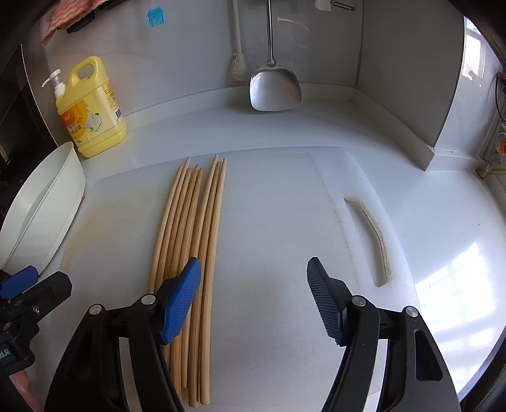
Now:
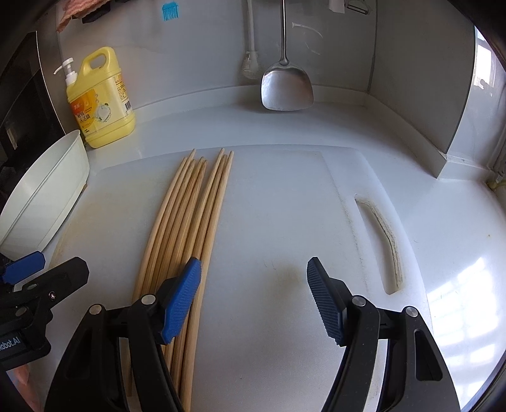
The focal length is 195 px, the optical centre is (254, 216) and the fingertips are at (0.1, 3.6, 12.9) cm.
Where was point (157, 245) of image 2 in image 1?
[163, 254]
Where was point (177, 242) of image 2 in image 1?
[183, 249]
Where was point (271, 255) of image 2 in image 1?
[269, 257]
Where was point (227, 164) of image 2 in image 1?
[221, 172]
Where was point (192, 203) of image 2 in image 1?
[192, 211]
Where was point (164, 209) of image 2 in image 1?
[167, 218]
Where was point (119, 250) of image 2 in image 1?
[126, 259]
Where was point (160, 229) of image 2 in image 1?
[164, 239]
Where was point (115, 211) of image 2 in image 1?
[118, 222]
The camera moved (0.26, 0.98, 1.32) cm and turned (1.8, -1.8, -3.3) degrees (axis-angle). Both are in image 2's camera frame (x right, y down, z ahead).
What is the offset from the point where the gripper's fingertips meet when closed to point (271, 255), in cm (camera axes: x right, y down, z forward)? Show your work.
In image 1: (269, 257)
Lens distortion: too large to triangulate
Depth by eye ≈ 13.8 cm
Right of the camera = (x − centre x) × depth ÷ focal length = (271 − 254) × 13.8 ÷ 195 = 1.2 cm
Down from the camera = (y − centre y) × depth ÷ focal length = (255 − 216) × 13.8 ÷ 195 = 2.8 cm
From the fingertips = (right, down, depth) − fingertips = (1.2, 2.8, 13.8) − (0.1, 3.6, 12.9) = (1.1, -0.8, 0.9) cm
Is that point where the fingertips would close? maybe
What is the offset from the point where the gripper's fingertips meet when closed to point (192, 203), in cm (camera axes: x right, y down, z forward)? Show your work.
In image 1: (192, 211)
Lens distortion: small
Corrected for the turn = (192, 211) rotated by (-1.8, 1.8, 3.3) degrees = (199, 214)
Shift in y = 214 − 203 = 11 px
Pixels from centre = 214 − 216 = -2 px
Depth = (focal length × move down − pixels from centre × move ahead) ÷ shift = (195 × 0.98 − (-2) × 1.32) ÷ 11 = (191.1 − (-2.64)) ÷ 11 = 193.74 ÷ 11 = 17.6 cm
Right of the camera ≈ -5.8 cm
Down from the camera ≈ -1.2 cm
From the fingertips = (right, down, depth) − fingertips = (-5.8, -1.2, 17.6) − (0.1, 3.6, 12.9) = (-5.9, -4.8, 4.7) cm
Is that point where the fingertips would close? no
